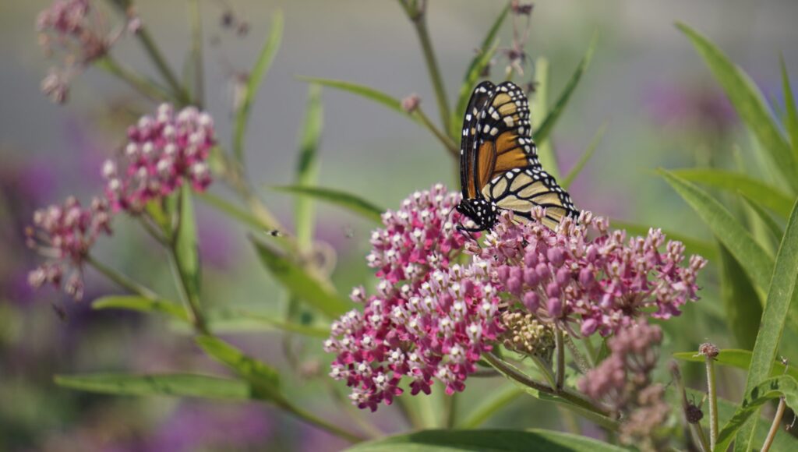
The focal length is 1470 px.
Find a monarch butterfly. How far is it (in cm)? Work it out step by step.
Pixel: (504, 161)
Edges: (482, 83), (522, 217)
Span in the image = √((522 − 482)² + (217 − 83)²) = 140 px
Real span ≈ 5.9 cm
Depth = focal length × real span ÷ span in the image = 1470 × 5.9 ÷ 140 = 62.0 cm
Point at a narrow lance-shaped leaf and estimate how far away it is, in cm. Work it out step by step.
Pixel: (158, 385)
Edges: (54, 379), (249, 390)
Span in the image = √((249 − 54)² + (390 − 379)²) = 195 px
Real span ≈ 8.6 cm
Depth = focal length × real span ÷ span in the image = 1470 × 8.6 ÷ 195 = 64.8 cm
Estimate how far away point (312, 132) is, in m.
0.79
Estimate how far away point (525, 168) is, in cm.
62.3
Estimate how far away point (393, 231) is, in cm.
56.5
